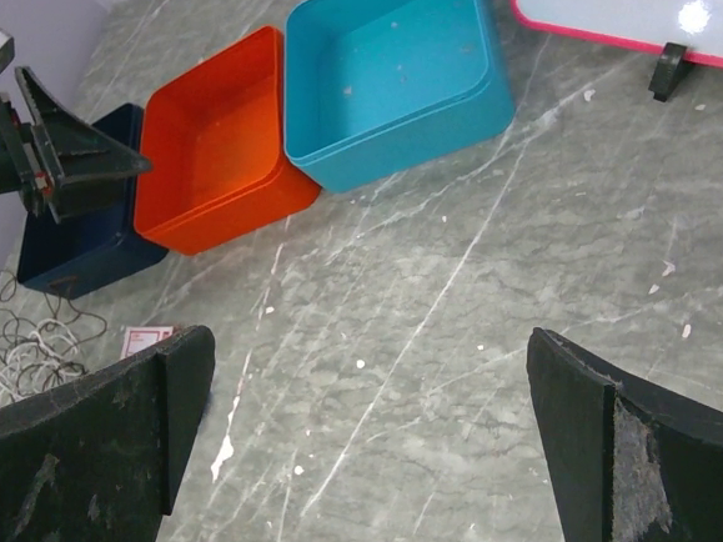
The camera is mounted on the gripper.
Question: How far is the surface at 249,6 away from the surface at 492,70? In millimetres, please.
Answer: about 418 mm

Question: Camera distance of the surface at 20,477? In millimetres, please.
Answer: about 74 mm

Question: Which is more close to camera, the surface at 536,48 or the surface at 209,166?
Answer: the surface at 536,48

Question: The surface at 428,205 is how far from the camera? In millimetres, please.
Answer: about 437 mm

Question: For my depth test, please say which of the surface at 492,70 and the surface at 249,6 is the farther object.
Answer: the surface at 249,6

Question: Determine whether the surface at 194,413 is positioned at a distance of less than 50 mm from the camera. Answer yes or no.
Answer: no

